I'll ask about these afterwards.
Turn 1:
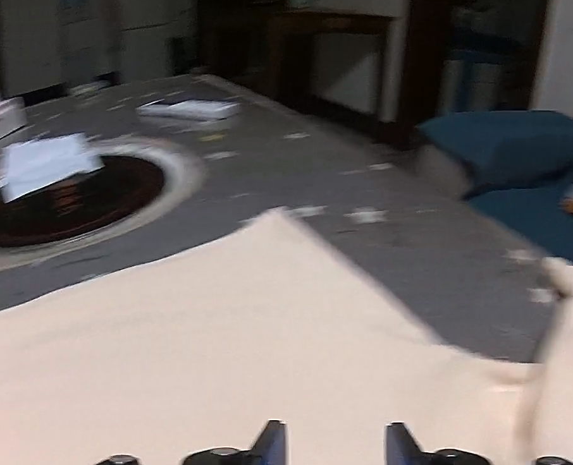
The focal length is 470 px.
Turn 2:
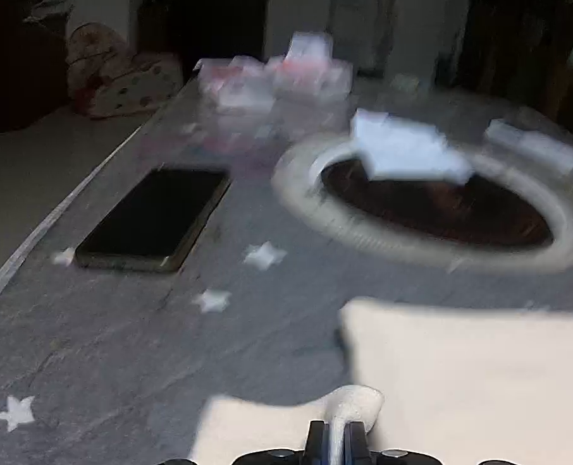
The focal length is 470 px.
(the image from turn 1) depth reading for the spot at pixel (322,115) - 320.9 cm
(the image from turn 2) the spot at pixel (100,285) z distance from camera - 27.8 cm
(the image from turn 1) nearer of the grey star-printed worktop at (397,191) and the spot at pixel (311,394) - the spot at pixel (311,394)
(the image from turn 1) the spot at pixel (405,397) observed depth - 21.3 cm
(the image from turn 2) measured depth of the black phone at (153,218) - 33.8 cm
